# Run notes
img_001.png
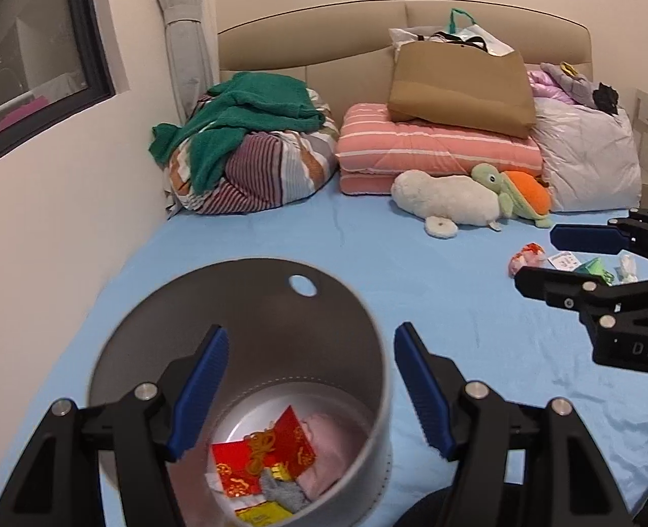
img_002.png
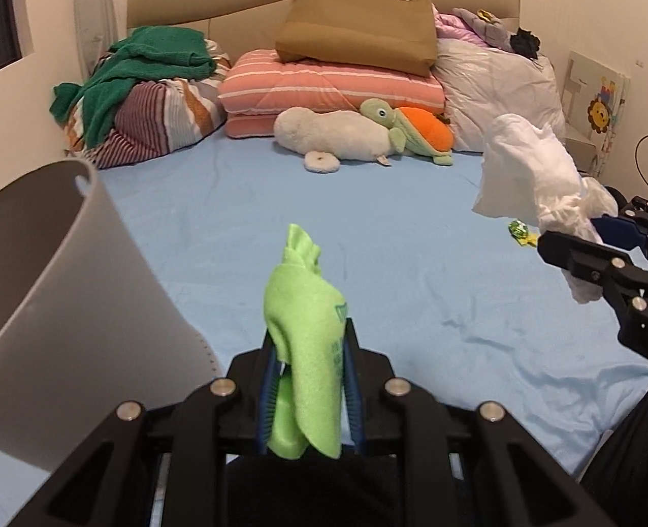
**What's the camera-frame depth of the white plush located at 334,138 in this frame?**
Looks like 25.7 in.

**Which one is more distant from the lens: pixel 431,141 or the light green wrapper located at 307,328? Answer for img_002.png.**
Pixel 431,141 lies farther out.

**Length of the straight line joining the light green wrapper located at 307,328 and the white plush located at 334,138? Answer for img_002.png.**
Straight line: 24.8 in.

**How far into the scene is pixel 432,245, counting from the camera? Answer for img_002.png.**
It's roughly 20.1 in from the lens.

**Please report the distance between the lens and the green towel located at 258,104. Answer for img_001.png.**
33.5 in or so.

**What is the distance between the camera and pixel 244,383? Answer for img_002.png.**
3.3 in.

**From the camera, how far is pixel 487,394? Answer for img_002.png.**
Approximately 12.9 in.

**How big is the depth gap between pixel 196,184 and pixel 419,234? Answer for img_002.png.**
That's about 5.0 in.

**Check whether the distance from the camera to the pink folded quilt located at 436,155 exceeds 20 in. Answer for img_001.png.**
yes

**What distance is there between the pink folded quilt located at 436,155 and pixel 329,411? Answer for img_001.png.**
It's about 26.4 in.

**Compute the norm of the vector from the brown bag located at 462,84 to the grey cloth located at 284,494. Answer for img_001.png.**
38.2 in or so.

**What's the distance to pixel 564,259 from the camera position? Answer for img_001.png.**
Close to 22.6 in.

